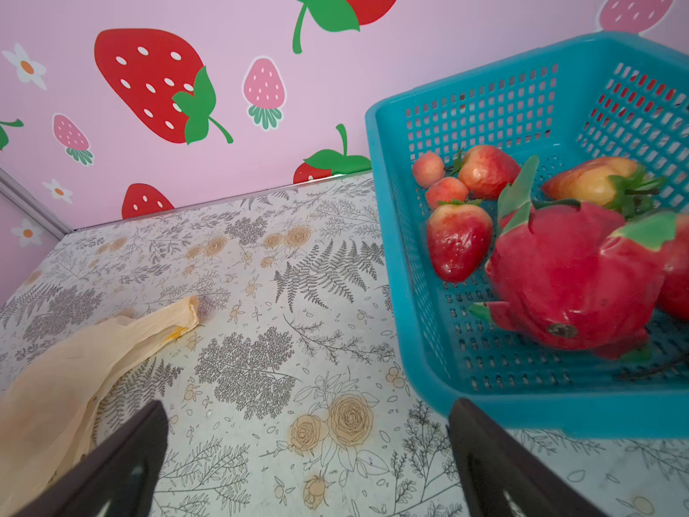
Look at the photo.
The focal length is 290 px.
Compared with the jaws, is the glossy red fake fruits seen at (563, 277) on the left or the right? The answer is right.
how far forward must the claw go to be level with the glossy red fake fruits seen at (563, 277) The glossy red fake fruits seen at (563, 277) is 8.9 centimeters ahead.
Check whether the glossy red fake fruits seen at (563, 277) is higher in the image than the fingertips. Yes.
